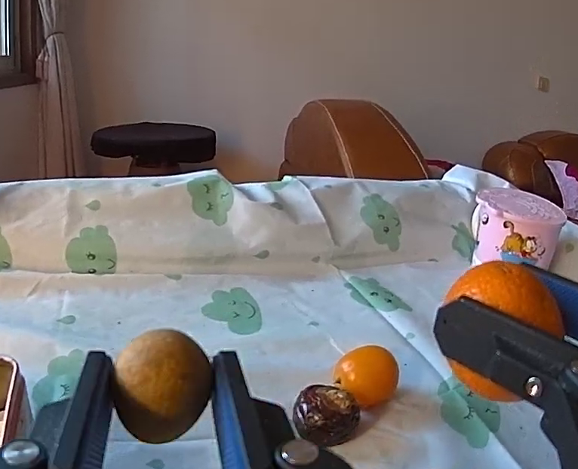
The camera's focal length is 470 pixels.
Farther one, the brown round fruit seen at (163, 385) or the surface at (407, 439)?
surface at (407, 439)
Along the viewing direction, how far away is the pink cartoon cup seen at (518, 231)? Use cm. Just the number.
40.5
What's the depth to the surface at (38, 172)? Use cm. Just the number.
209.1
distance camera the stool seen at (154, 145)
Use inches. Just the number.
76.7
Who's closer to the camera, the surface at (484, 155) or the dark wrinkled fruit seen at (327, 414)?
dark wrinkled fruit seen at (327, 414)
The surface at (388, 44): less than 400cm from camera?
Yes
